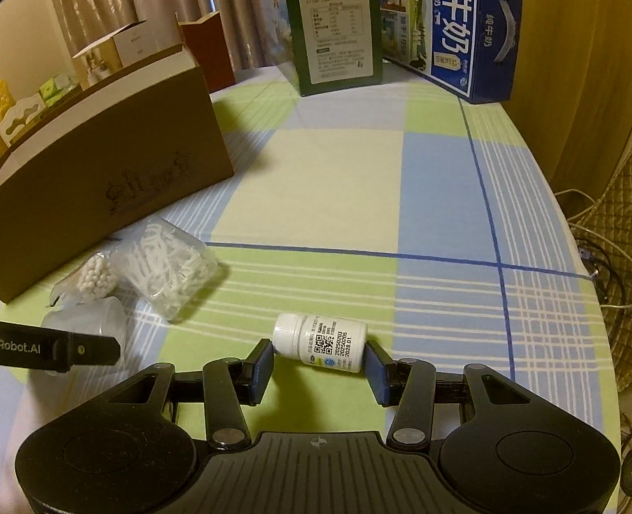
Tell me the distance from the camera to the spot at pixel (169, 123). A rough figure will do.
~22 centimetres
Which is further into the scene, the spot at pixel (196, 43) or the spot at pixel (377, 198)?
The spot at pixel (196, 43)
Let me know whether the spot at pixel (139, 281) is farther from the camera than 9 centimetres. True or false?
True
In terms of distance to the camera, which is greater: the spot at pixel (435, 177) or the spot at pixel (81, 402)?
The spot at pixel (435, 177)
